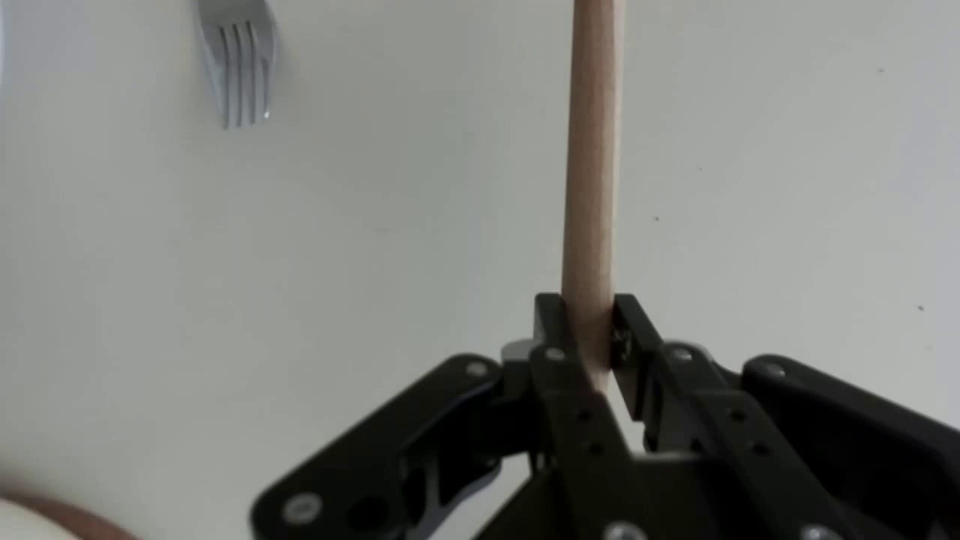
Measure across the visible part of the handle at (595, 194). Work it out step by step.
Actual span ≈ 1.3 cm
Endpoints: (566, 194), (616, 195)
Span in the image = √((616 - 566)² + (195 - 194)²) = 50 px
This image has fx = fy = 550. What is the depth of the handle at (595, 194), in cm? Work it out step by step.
Depth = focal length × actual span / span in the image = 550 × 1.3 / 50 = 14.3 cm
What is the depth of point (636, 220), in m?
0.211
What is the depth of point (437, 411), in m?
0.105
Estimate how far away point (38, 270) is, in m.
0.233
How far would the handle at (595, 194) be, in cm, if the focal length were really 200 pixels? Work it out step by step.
Depth = focal length × actual span / span in the image = 200 × 1.3 / 50 = 5.2 cm
